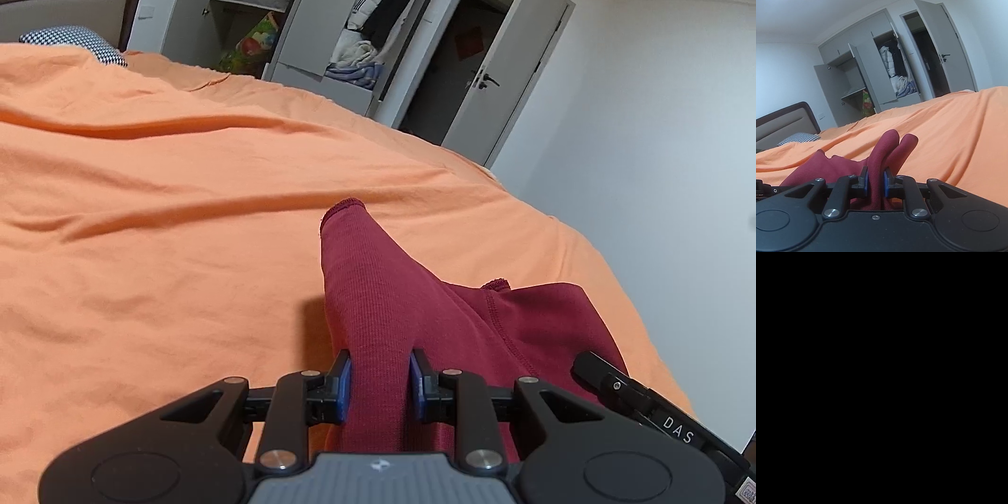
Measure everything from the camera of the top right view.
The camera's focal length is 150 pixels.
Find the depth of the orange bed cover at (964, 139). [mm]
Somewhere near 359mm.
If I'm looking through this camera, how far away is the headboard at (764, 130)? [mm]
Depth: 1405mm.
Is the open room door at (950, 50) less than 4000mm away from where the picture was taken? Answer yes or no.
Yes
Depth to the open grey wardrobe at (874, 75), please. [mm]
Roughly 2791mm from the viewpoint.
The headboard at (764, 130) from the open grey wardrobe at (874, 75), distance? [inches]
Best guess: 84.4in.
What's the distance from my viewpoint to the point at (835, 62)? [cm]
The depth is 305.1cm.
